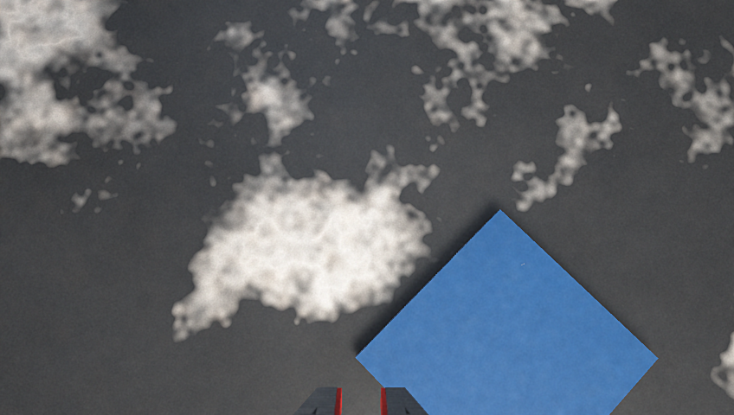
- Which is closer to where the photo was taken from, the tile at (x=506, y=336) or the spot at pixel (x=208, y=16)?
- the tile at (x=506, y=336)
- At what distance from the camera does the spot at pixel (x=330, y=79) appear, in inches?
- 9.6 in
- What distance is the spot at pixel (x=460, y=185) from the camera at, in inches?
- 9.3 in
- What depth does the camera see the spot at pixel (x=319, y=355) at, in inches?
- 8.7 in
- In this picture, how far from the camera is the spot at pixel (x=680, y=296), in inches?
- 8.9 in
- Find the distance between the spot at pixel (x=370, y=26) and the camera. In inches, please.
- 9.8 in
